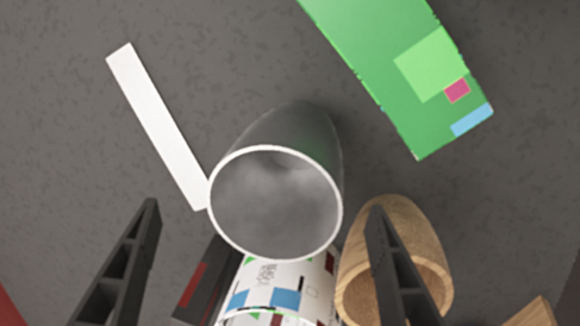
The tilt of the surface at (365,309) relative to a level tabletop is 88 degrees.
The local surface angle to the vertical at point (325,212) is 2 degrees.
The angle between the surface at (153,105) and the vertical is 90 degrees.
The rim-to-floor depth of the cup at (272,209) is 8.9 centimeters.
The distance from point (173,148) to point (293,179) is 9.6 centimeters.
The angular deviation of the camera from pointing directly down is 28 degrees.
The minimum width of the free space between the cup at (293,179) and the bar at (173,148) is 5.5 centimeters.
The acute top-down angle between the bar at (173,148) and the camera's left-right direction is 65 degrees.
